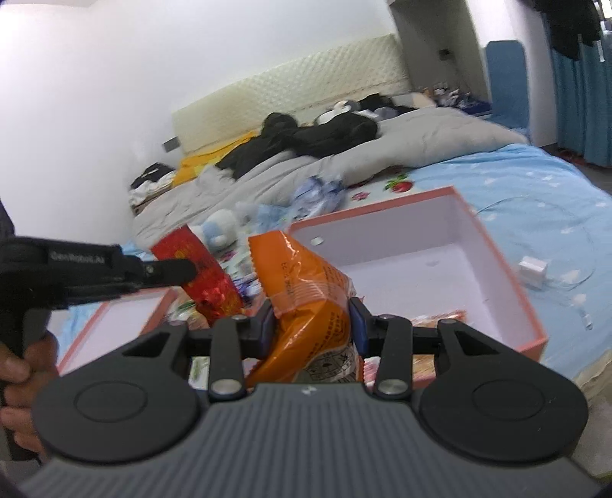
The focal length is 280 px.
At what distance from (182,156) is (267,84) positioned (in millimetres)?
927

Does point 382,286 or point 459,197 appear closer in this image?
point 459,197

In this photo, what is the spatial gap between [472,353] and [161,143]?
8.375ft

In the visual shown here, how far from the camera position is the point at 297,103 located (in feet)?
6.149

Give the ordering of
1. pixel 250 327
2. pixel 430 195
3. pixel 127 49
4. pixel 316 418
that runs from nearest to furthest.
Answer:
1. pixel 316 418
2. pixel 250 327
3. pixel 430 195
4. pixel 127 49

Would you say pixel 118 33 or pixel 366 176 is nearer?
pixel 366 176

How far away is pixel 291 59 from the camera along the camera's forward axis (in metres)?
1.782

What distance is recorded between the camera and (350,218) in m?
0.494

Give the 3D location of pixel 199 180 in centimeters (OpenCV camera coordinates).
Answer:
(-51.7, -26.6, 123.9)

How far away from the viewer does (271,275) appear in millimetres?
126

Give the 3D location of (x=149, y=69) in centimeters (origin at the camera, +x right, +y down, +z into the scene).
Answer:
(-133.1, -139.8, 177.8)

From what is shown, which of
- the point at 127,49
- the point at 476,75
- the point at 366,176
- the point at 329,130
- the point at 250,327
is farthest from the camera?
the point at 127,49

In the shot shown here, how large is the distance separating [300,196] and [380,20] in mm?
1818

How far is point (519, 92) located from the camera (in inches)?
44.32

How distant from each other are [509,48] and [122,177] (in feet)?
9.105

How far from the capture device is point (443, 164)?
0.759 meters

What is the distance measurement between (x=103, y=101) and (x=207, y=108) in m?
0.959

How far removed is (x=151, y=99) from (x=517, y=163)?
2.490 m

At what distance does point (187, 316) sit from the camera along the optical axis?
569mm

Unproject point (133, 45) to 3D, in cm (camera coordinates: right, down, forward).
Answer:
(-150.8, -163.9, 165.1)

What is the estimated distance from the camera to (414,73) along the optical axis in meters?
1.734

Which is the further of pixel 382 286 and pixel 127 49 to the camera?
pixel 127 49

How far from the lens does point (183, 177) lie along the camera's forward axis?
5.971ft
